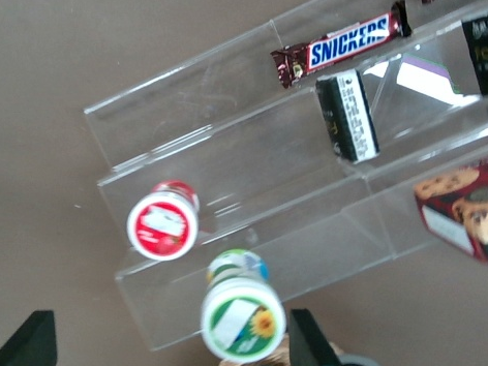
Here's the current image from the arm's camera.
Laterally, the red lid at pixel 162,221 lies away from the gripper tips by 2.0 centimetres left.
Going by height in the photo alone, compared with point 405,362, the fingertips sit higher.
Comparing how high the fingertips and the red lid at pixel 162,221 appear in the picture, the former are lower.
